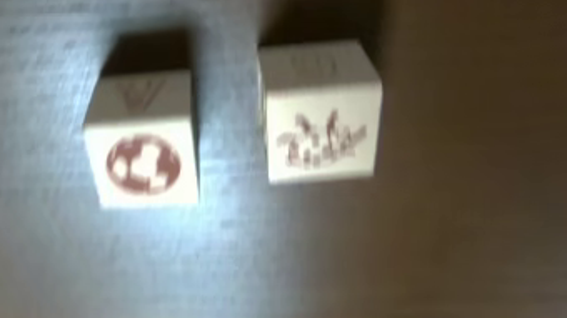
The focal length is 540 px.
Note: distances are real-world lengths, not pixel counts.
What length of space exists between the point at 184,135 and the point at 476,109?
101 mm

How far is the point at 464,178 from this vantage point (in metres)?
0.210

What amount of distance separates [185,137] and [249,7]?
0.145ft

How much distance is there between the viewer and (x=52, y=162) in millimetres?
182

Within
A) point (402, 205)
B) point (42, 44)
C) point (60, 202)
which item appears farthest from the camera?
point (402, 205)

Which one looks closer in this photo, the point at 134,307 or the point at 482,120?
the point at 482,120

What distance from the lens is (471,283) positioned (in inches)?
9.60

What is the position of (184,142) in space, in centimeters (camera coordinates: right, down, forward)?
(-2.8, -0.5, 14.9)

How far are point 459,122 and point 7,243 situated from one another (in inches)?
6.85

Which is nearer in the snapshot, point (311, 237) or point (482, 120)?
point (482, 120)

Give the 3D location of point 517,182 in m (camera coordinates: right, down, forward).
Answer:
(0.084, 0.009, 0.213)

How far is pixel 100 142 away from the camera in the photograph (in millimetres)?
146

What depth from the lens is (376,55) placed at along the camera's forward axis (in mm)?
176

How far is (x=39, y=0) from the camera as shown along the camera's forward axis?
15.0 centimetres

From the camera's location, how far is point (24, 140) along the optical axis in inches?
6.91

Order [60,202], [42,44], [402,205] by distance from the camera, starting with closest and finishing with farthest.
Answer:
[42,44] < [60,202] < [402,205]

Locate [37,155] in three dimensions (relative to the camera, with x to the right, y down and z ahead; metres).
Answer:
(-0.086, -0.001, 0.180)

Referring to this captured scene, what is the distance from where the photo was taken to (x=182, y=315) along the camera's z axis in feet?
0.776

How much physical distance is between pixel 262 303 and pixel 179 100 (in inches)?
4.67

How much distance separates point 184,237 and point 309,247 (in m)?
0.050

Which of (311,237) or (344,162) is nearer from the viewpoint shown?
(344,162)

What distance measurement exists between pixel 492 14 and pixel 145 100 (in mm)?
106

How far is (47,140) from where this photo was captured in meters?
0.177
